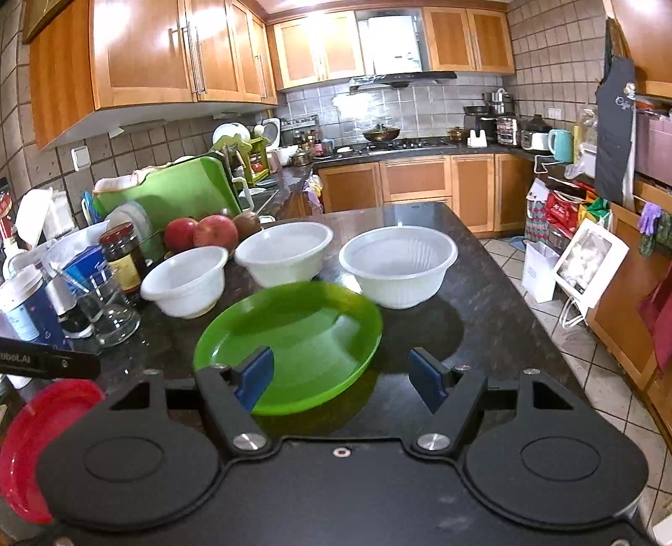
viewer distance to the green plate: 0.3 meters
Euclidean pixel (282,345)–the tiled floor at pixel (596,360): 1.7 meters
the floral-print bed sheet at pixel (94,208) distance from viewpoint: Not in view
